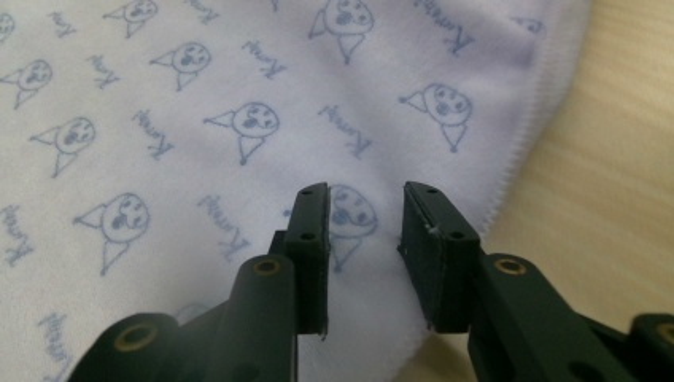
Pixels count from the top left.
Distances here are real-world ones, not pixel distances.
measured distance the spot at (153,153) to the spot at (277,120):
53 mm
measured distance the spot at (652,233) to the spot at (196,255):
145 mm
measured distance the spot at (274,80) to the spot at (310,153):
46 mm
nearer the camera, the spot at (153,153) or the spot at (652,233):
The spot at (652,233)
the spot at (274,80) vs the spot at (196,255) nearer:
The spot at (196,255)
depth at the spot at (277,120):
134 mm
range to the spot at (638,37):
140 mm
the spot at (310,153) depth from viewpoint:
123 mm
